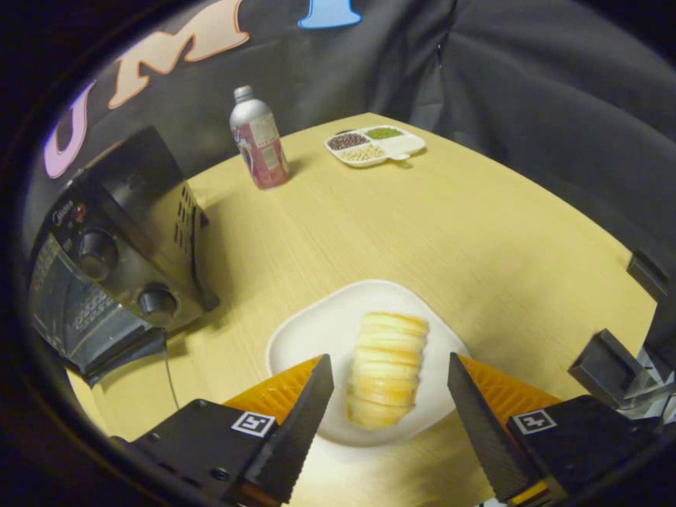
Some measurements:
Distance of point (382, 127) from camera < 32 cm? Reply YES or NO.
NO
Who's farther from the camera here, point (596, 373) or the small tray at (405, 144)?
the small tray at (405, 144)
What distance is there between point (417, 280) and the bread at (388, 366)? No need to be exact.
10 cm
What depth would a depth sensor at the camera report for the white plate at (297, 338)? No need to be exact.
19 cm
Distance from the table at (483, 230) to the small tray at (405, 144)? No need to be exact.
24 cm
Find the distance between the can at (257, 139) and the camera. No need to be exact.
32 cm
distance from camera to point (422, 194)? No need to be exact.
29 cm
